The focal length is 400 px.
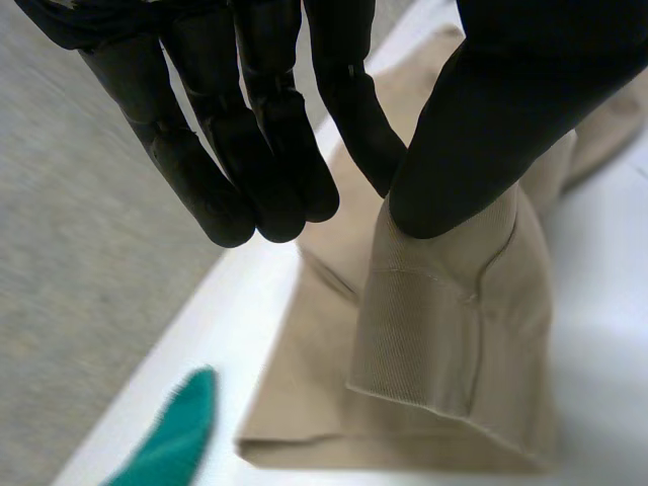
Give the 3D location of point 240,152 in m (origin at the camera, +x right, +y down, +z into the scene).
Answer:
(-0.026, -0.029, 0.122)

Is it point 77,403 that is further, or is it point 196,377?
point 77,403

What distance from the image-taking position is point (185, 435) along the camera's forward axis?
0.29 m

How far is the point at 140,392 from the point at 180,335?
0.274 feet

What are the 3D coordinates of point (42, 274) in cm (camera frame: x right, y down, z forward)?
(-35.3, 3.6, 49.1)

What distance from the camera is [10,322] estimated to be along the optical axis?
1.573ft

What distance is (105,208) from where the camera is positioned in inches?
20.59

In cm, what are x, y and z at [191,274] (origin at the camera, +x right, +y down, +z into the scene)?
(-19.7, 4.2, 58.9)

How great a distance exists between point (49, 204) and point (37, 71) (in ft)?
0.52

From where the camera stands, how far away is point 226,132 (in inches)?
4.81

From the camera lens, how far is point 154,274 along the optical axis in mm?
561

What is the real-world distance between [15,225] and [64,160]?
9.6 centimetres

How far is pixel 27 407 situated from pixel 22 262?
0.600 feet

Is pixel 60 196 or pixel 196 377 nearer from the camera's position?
pixel 196 377

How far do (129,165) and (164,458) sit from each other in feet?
1.28

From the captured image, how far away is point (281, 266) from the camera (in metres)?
0.42

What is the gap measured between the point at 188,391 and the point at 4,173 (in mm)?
360

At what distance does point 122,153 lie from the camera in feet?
1.73

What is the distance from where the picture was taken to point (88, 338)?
20.65 inches

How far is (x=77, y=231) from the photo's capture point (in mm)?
508
